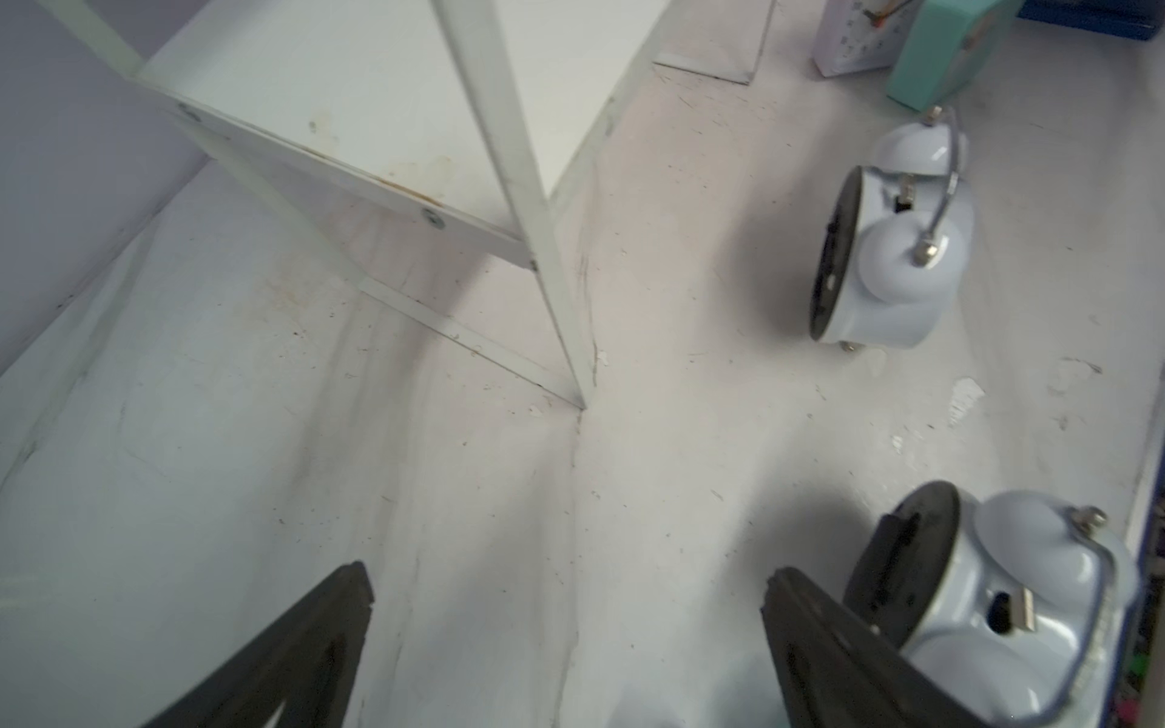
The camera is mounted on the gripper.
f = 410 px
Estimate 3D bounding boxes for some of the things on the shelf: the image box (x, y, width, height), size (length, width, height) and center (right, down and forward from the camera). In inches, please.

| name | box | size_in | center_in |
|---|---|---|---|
| white twin bell alarm clock | [810, 107, 164, 241] | [3.2, 1.9, 4.4] | [5.8, -2.0, 8.4] |

